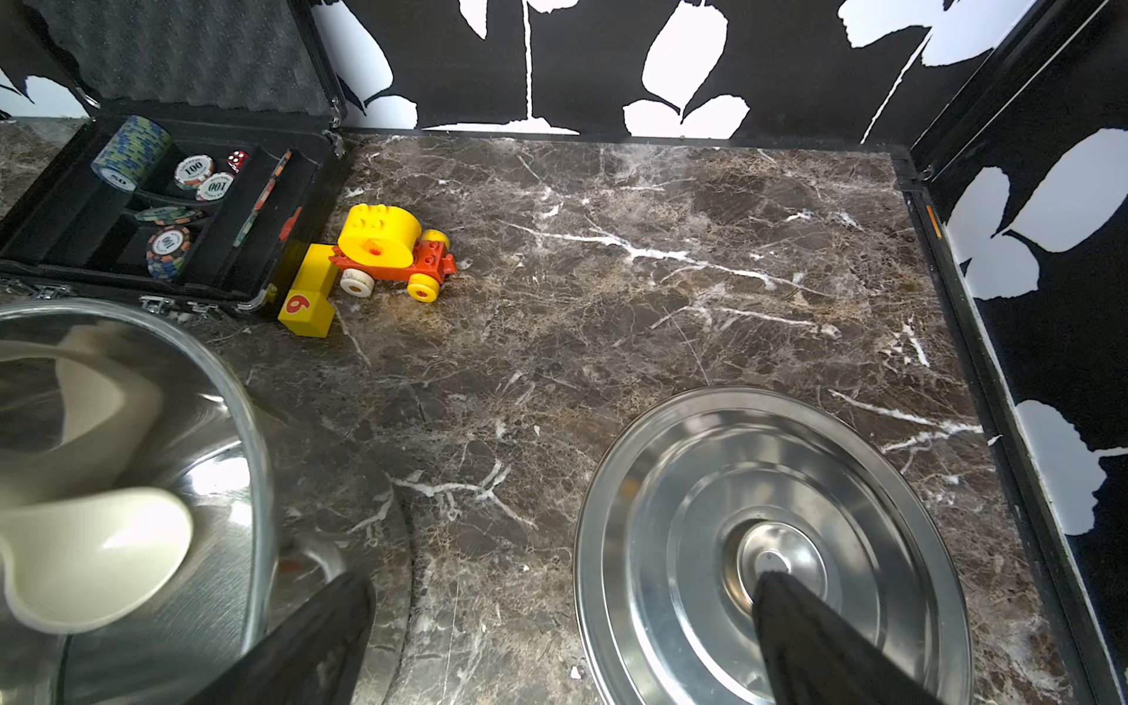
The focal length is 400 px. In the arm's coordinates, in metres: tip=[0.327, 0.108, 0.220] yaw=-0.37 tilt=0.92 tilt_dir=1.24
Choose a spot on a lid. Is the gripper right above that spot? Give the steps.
Lid: at (738, 486)
Where the gripper would land: (576, 577)
Gap right in the image ≈ 0.119 m
Gap up in the image ≈ 0.057 m
Image right, in the arm's axes = (cos(yaw), sin(yaw)) = (cos(-0.37), sin(-0.37)) = (0.932, -0.362)
Image up, in the arm's axes = (-sin(yaw), cos(yaw)) = (0.362, 0.932)
Move = gap right * image right + gap up * image up = 0.119 * (0.932, -0.362) + 0.057 * (0.362, 0.932) = (0.132, 0.010) m
New position = tip + move = (0.327, 0.108) + (0.132, 0.010) = (0.459, 0.118) m
Distance to move = sqrt(0.132^2 + 0.010^2) = 0.132 m
Lined up (within 0.02 m)? 0.132 >= 0.02, so no
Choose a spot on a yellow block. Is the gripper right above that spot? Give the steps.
Yellow block: at (307, 312)
Where the gripper would land: (576, 577)
Gap right in the image ≈ -0.230 m
Gap up in the image ≈ 0.190 m
Image right, in the arm's axes = (cos(yaw), sin(yaw)) = (cos(-0.37), sin(-0.37)) = (0.932, -0.362)
Image up, in the arm's axes = (-sin(yaw), cos(yaw)) = (0.362, 0.932)
Move = gap right * image right + gap up * image up = -0.230 * (0.932, -0.362) + 0.190 * (0.362, 0.932) = (-0.146, 0.260) m
New position = tip + move = (0.327, 0.108) + (-0.146, 0.260) = (0.181, 0.368) m
Distance to move = sqrt((-0.146)^2 + 0.260^2) = 0.298 m
Lined up (within 0.02 m)? 0.298 >= 0.02, so no
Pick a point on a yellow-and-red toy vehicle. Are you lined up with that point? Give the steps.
Yellow-and-red toy vehicle: at (385, 248)
Where the gripper would land: (576, 577)
Gap right in the image ≈ -0.158 m
Gap up in the image ≈ 0.231 m
Image right, in the arm's axes = (cos(yaw), sin(yaw)) = (cos(-0.37), sin(-0.37)) = (0.932, -0.362)
Image up, in the arm's axes = (-sin(yaw), cos(yaw)) = (0.362, 0.932)
Move = gap right * image right + gap up * image up = -0.158 * (0.932, -0.362) + 0.231 * (0.362, 0.932) = (-0.064, 0.272) m
New position = tip + move = (0.327, 0.108) + (-0.064, 0.272) = (0.263, 0.380) m
Distance to move = sqrt((-0.064)^2 + 0.272^2) = 0.279 m
Lined up (within 0.02 m)? 0.279 >= 0.02, so no
